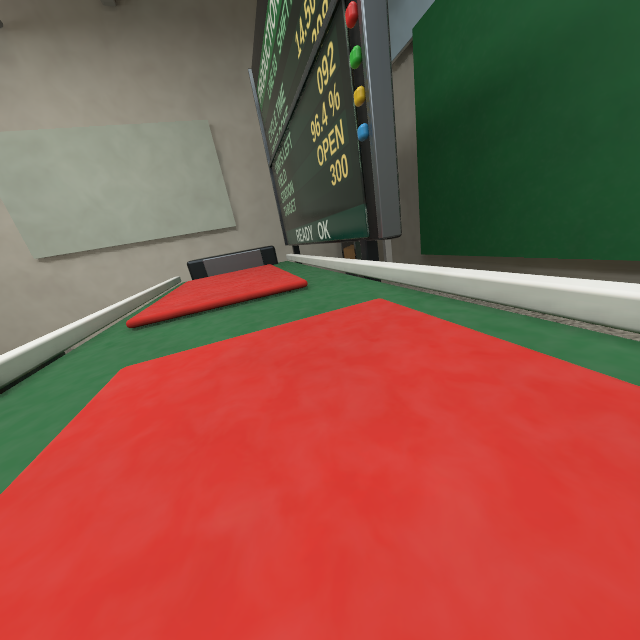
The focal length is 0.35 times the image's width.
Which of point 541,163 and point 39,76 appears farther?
point 39,76

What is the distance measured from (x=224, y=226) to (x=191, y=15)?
2719 millimetres

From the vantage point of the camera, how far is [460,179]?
2.70 m

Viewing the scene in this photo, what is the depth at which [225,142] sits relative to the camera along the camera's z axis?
386.9cm

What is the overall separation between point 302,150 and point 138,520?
229.3 cm

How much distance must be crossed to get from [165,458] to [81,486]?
0.235 ft

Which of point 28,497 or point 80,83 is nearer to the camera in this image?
point 28,497

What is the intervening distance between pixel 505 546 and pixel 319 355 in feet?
0.92

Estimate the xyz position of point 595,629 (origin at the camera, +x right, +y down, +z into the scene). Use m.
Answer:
(0.117, 0.132, 0.105)

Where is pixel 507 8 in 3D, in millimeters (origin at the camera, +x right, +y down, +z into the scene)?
(1481, -2460, 1947)

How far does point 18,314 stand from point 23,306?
0.470ft

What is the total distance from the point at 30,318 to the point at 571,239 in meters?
6.59

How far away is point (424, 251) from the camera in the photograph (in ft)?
11.51

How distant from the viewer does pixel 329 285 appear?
107.3 cm

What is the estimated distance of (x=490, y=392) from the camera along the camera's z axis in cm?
24.7

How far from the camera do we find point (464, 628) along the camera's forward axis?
11.1cm

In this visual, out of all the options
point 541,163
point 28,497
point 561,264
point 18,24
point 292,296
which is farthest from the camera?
point 18,24

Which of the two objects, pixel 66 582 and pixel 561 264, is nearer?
pixel 66 582

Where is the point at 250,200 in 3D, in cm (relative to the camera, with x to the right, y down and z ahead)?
(-118.1, -203.0, 418.8)

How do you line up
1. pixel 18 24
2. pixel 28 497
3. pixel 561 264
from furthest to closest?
pixel 18 24, pixel 561 264, pixel 28 497

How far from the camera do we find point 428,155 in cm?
301.6

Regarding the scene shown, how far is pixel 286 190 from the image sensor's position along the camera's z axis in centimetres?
272.5

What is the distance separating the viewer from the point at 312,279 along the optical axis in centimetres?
129.3
